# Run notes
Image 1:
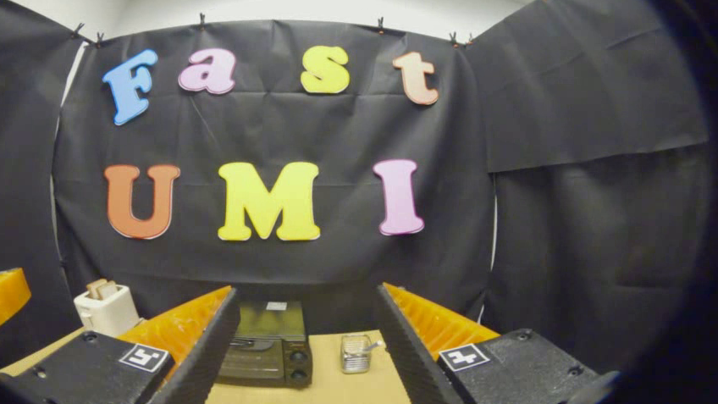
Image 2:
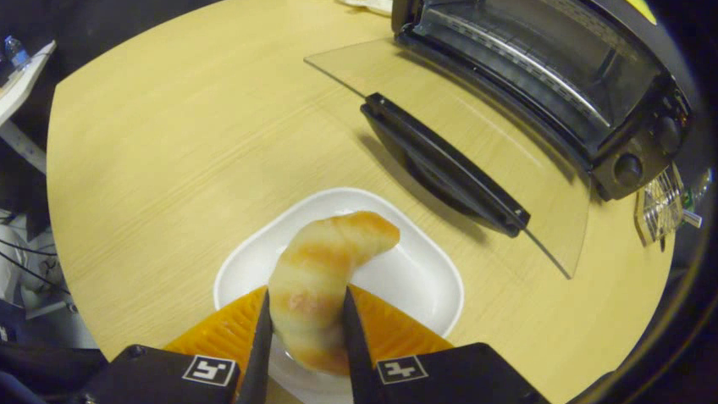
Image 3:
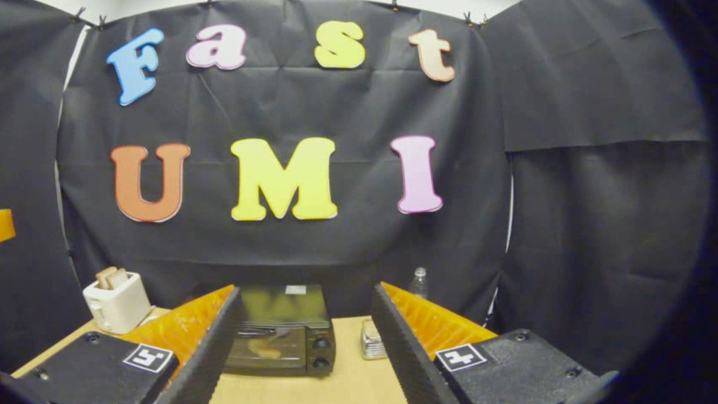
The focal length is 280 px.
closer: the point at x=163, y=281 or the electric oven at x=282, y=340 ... the electric oven at x=282, y=340
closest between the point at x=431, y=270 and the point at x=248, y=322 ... the point at x=248, y=322
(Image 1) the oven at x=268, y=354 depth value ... 48.5 centimetres
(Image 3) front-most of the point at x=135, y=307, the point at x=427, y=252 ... the point at x=135, y=307
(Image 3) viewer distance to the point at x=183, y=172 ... 75.3 centimetres
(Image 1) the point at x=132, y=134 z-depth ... 69.8 centimetres
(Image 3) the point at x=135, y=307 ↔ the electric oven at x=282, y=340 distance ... 51.8 centimetres
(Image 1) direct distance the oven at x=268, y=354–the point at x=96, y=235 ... 77.6 centimetres
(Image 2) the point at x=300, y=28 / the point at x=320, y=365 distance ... 44.9 centimetres
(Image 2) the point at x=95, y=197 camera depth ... 16.7 centimetres
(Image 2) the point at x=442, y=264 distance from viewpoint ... 18.5 centimetres
